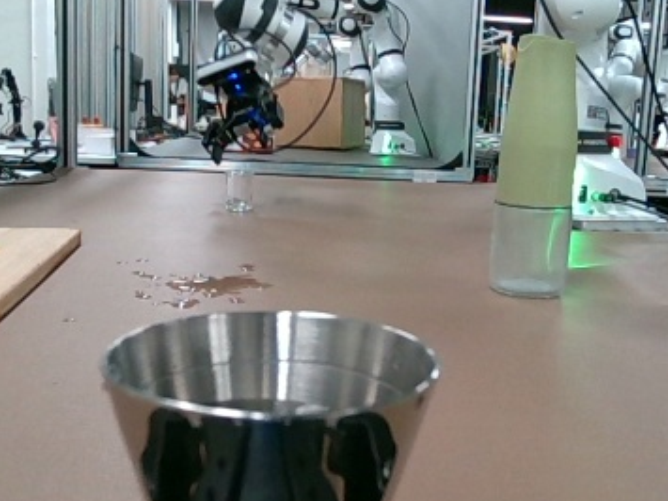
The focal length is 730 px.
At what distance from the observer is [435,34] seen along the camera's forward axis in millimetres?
2972

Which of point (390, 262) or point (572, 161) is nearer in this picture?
point (572, 161)

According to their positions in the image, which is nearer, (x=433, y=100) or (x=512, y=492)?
(x=512, y=492)

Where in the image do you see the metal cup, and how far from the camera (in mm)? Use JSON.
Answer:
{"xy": [266, 484], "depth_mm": 85}

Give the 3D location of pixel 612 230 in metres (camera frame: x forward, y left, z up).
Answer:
(1.120, -0.428, 0.031)

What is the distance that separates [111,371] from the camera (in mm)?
107

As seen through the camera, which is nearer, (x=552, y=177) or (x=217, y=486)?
(x=217, y=486)

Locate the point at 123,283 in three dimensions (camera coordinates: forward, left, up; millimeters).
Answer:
(647, 187, -29)

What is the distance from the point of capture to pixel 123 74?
7.832ft

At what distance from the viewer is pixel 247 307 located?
58.6 centimetres

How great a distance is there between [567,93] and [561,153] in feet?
0.17

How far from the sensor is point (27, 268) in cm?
61.7

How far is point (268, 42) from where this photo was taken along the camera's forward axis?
4.427ft

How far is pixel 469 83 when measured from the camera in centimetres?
254.9

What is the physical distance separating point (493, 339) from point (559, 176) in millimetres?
192

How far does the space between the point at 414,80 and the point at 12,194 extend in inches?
90.62

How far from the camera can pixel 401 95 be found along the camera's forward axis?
10.569 feet

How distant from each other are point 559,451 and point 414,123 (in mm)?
2963
